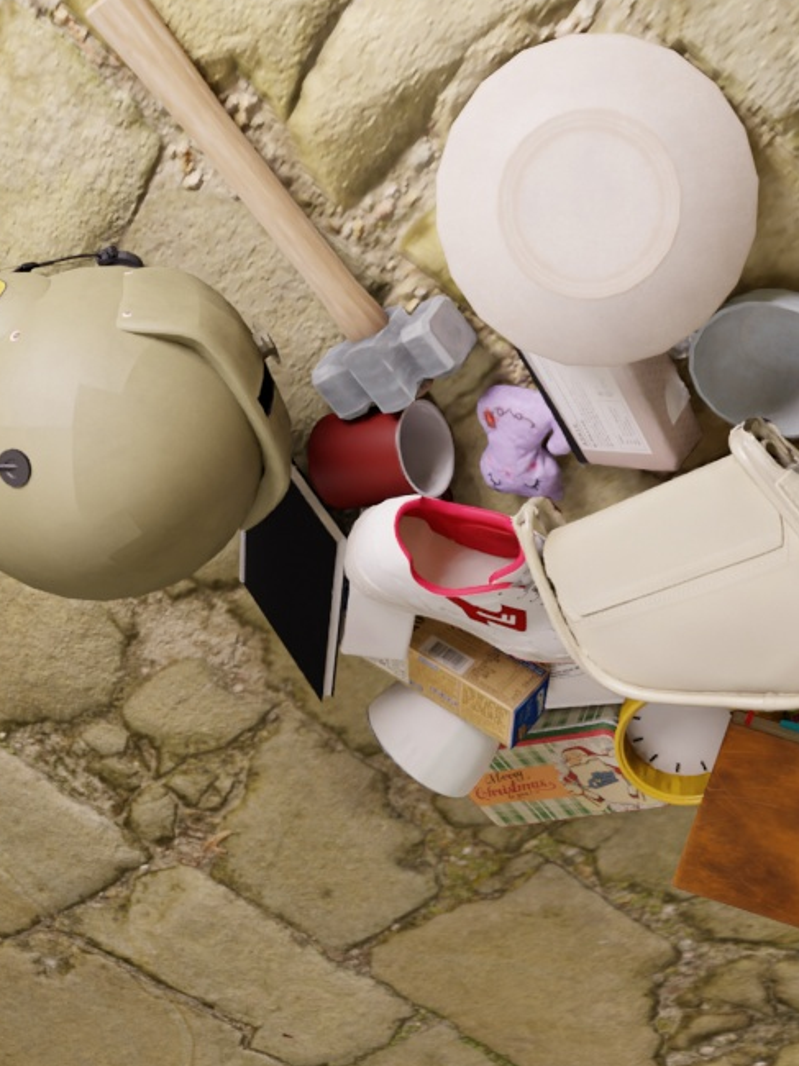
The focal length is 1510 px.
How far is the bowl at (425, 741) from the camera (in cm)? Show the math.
Opposite edges: (369, 704), (484, 774)
True span: about 11.4 cm
Span in pixels = sqrt((484 - 369)^2 + (774 - 704)^2) = 135 px
Depth = focal length * true span / span in pixels = 1510 * 11.4 / 135 = 127.5 cm
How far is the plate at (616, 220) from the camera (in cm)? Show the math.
Opposite edges: (597, 34), (597, 367)
True span: about 19.2 cm
Span in pixels = 367 - 34 = 333 px
Depth = focal length * true span / span in pixels = 1510 * 19.2 / 333 = 87.1 cm
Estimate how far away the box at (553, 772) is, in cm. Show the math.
Opposite edges: (470, 794), (660, 804)
True span: about 17.0 cm
Span in pixels = sqrt((660 - 470)^2 + (804 - 794)^2) = 190 px
Depth = focal length * true span / span in pixels = 1510 * 17.0 / 190 = 135.1 cm
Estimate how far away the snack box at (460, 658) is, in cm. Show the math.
Opposite edges: (345, 623), (542, 714)
True span: about 17.8 cm
Span in pixels = sqrt((542 - 345)^2 + (714 - 623)^2) = 217 px
Depth = focal length * true span / span in pixels = 1510 * 17.8 / 217 = 123.9 cm
